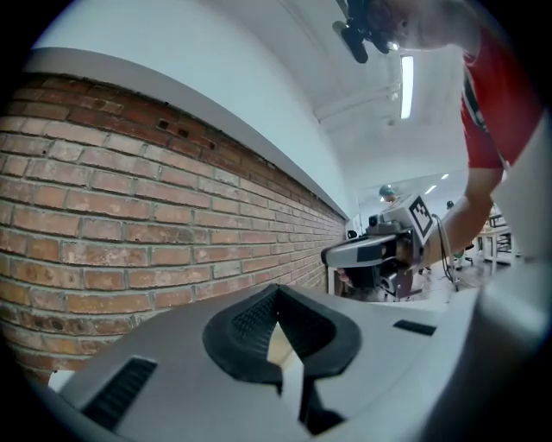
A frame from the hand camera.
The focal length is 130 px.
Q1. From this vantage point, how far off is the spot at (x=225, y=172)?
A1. The camera is 488 mm from the spot at (x=225, y=172).

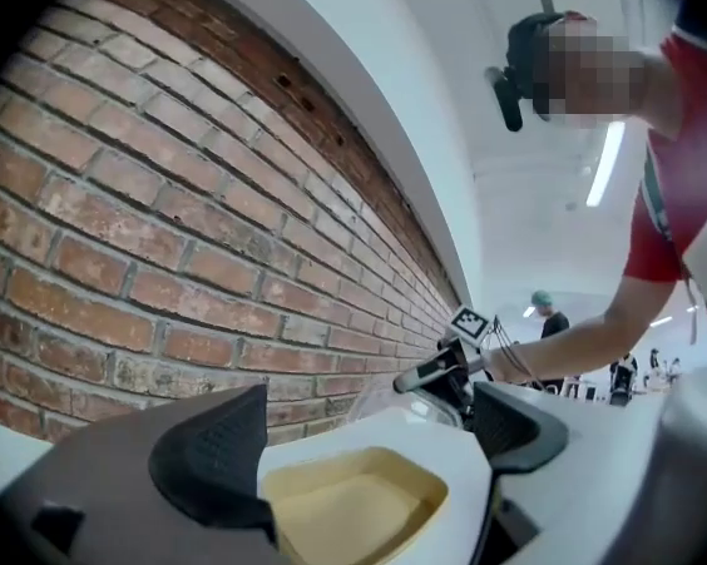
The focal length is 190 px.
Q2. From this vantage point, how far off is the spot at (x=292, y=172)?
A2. The camera is 350 mm from the spot at (x=292, y=172).

